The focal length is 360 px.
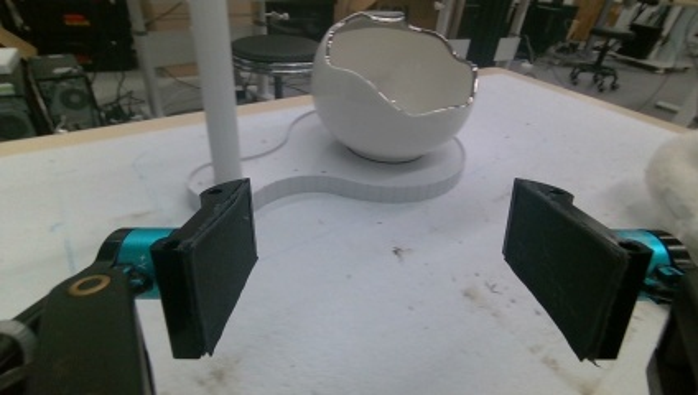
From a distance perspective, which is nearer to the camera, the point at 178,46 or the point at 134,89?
the point at 178,46

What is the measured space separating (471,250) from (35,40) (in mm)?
2755

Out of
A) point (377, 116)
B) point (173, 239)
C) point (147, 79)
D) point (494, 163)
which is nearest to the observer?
point (173, 239)

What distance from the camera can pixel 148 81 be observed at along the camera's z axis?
157.6cm

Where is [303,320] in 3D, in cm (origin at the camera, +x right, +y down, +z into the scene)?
(-2.4, 6.4, 18.7)

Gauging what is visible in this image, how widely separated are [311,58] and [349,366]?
105.7 cm

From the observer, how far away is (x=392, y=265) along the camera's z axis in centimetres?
22.6

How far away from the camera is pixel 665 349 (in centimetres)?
6.5

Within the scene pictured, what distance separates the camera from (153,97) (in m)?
1.61

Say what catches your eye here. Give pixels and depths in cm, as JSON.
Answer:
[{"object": "smooth matt white stand", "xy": [371, 176], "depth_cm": 28.8}]

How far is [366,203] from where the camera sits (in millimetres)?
280

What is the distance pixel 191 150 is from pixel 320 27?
253.7 centimetres

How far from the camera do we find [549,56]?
140.71 inches

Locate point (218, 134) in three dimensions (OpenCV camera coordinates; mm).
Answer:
(-87, -42, 238)

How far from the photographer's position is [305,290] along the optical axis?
0.20 metres

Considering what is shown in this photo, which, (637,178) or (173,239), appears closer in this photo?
(173,239)

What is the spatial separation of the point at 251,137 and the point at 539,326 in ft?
0.89

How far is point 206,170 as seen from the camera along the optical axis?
0.899ft
